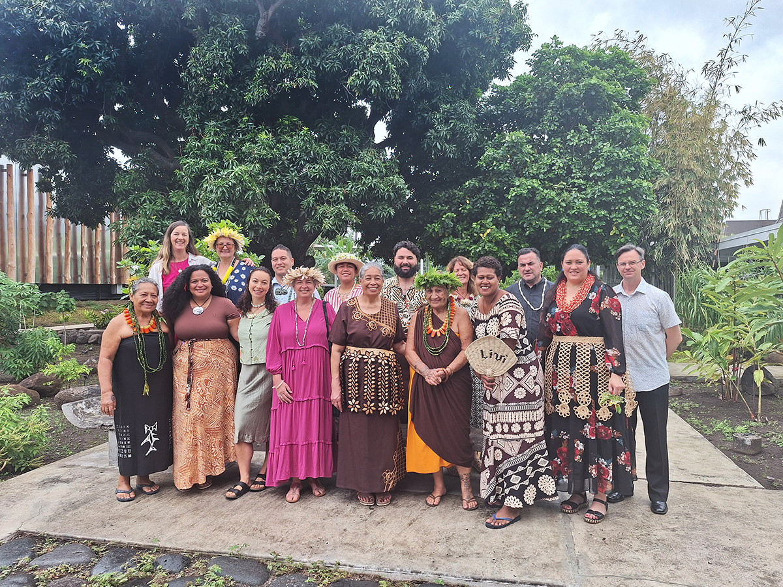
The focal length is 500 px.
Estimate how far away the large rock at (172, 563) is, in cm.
296.3
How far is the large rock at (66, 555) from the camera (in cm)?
306.1
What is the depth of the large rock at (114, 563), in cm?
299.6
